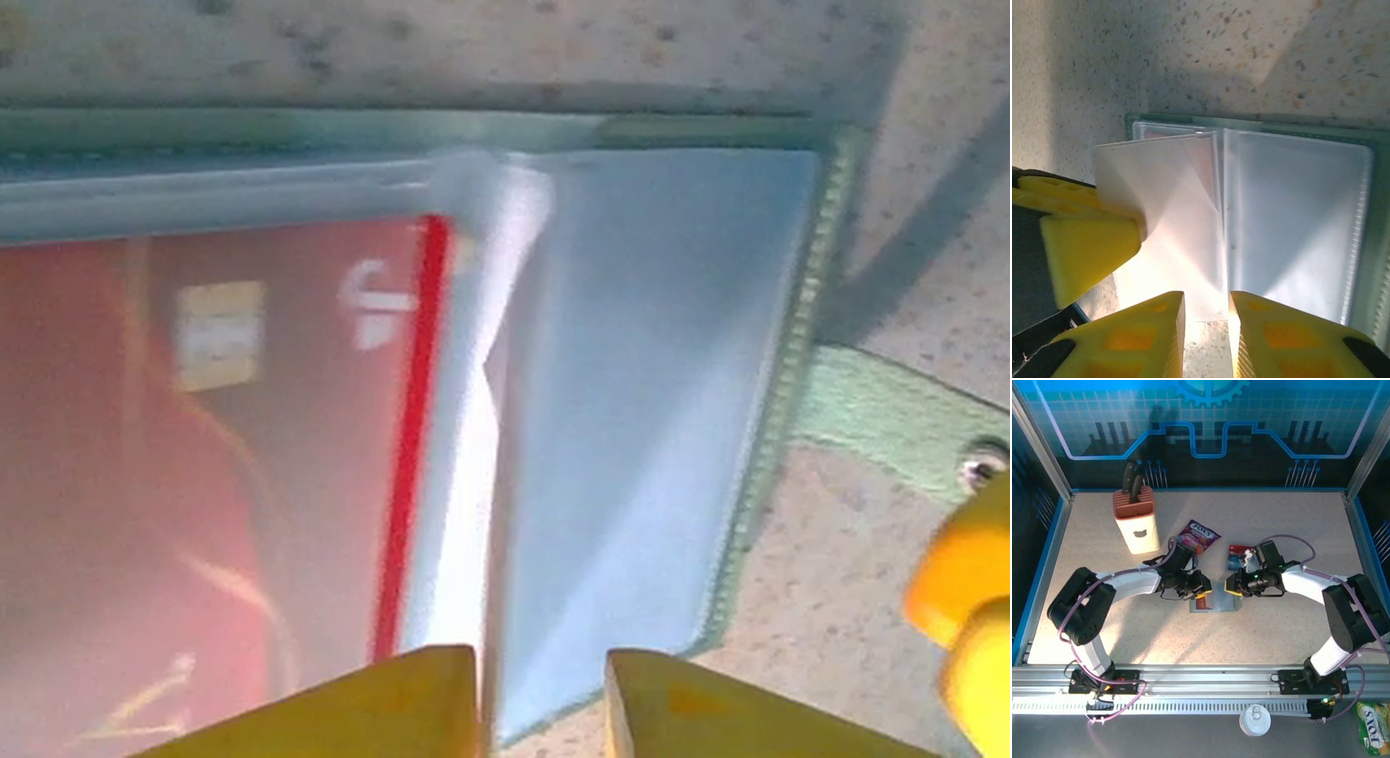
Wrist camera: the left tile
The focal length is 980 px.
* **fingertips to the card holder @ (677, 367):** 2.6 in
